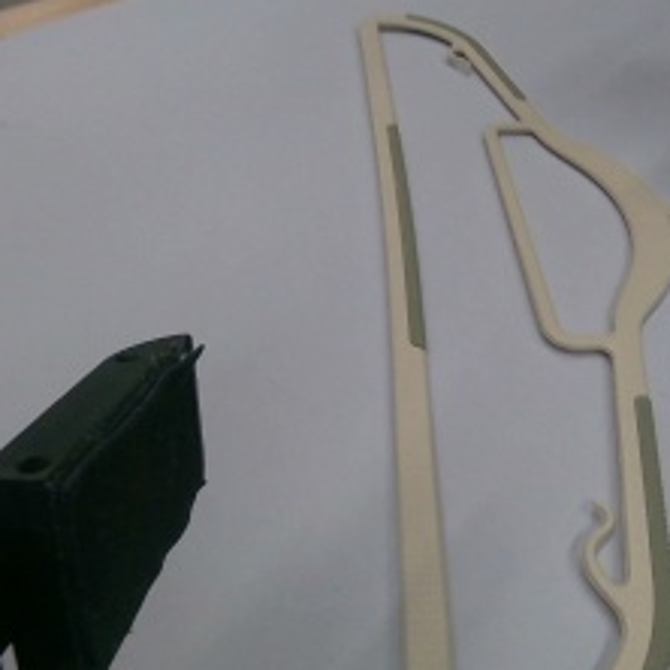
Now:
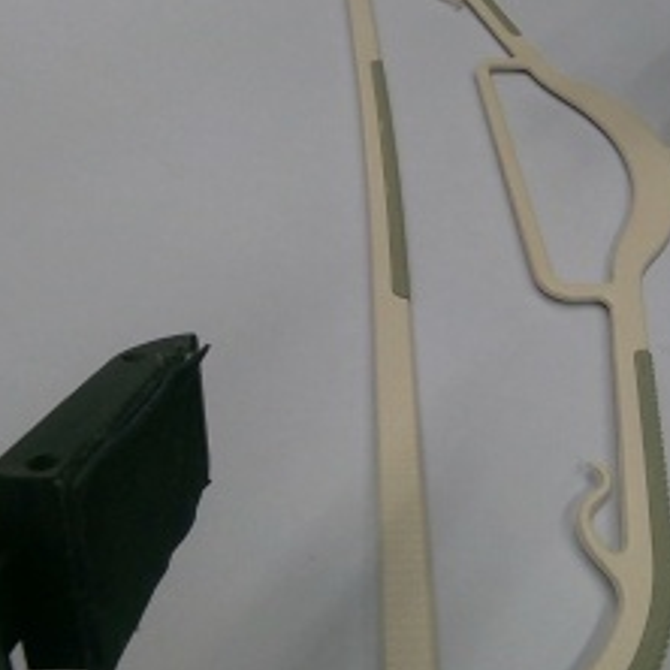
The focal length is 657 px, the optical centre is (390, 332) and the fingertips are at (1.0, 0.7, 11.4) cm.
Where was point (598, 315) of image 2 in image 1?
[600, 363]
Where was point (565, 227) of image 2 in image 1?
[569, 281]
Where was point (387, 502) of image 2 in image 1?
[406, 540]
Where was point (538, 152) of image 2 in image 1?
[544, 210]
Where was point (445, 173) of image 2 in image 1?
[457, 230]
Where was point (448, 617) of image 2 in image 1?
[463, 644]
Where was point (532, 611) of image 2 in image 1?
[542, 638]
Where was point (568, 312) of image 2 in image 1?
[573, 360]
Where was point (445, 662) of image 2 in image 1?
out of view
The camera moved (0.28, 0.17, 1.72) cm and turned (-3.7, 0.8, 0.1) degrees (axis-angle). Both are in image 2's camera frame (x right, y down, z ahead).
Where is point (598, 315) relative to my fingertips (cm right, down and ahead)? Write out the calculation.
Match in image 1: (600, 363)
Lens distortion: small
With the camera's turn undone = (600, 363) rotated by (3.7, -0.8, -0.1) degrees = (590, 320)
Shift in x = 590 - 598 = -8 px, too small to triangulate
Depth by eye ~ 21.4 cm
Right of the camera = (x - centre x) * depth / focal length = (598 - 390) * 21.4 / 657 = 6.8 cm
Down from the camera = (y - centre y) * depth / focal length = (315 - 332) * 21.4 / 657 = -0.6 cm
Offset = (right, down, depth) - fingertips = (6.8, -0.6, 21.4) - (1.0, 0.7, 11.4) = (5.8, -1.3, 10.0) cm
Between the fingers? no
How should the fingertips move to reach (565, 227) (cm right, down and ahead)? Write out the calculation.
Match in image 1: (569, 281)
Lens distortion: small
With the camera's turn undone = (569, 281) rotated by (3.7, -0.8, -0.1) degrees = (560, 238)
Shift in y = 238 - 227 = 11 px
Pixels from centre = 238 - 332 = -94 px
Depth = (focal length * move down - pixels from centre * move ahead) / shift = (657 * 0.17 - (-94) * 1.72) / 11 = (111.69 - (-161.68)) / 11 = 273.37 / 11 = 24.9 cm
Right of the camera = (x - centre x) * depth / focal length = (565 - 390) * 24.9 / 657 = 6.6 cm
Down from the camera = (y - centre y) * depth / focal length = (227 - 332) * 24.9 / 657 = -4.0 cm
Offset = (right, down, depth) - fingertips = (6.6, -4.0, 24.9) - (1.0, 0.7, 11.4) = (5.6, -4.7, 13.5) cm
Between the fingers? no
